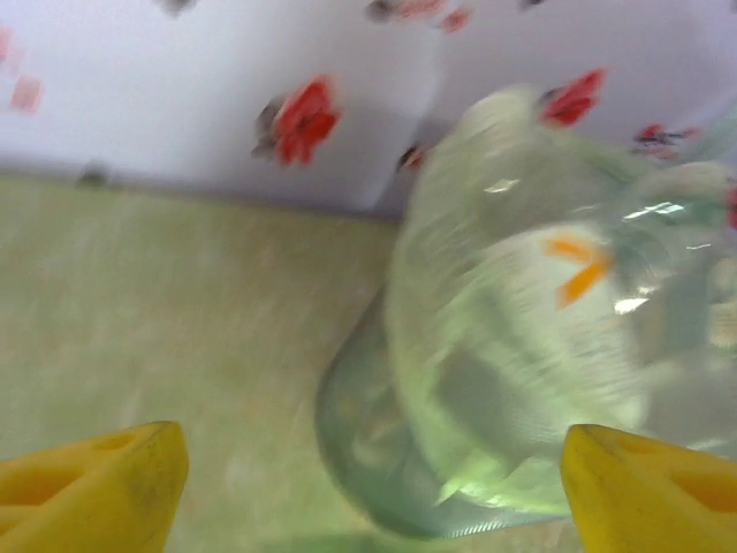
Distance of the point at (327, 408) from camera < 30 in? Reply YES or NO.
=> YES.
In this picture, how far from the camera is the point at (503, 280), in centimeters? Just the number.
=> 21.6
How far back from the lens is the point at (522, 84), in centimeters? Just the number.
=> 53.1
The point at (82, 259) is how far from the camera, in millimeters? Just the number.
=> 428
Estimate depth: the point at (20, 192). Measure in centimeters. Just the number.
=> 44.0
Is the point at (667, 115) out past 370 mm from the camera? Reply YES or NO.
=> YES.
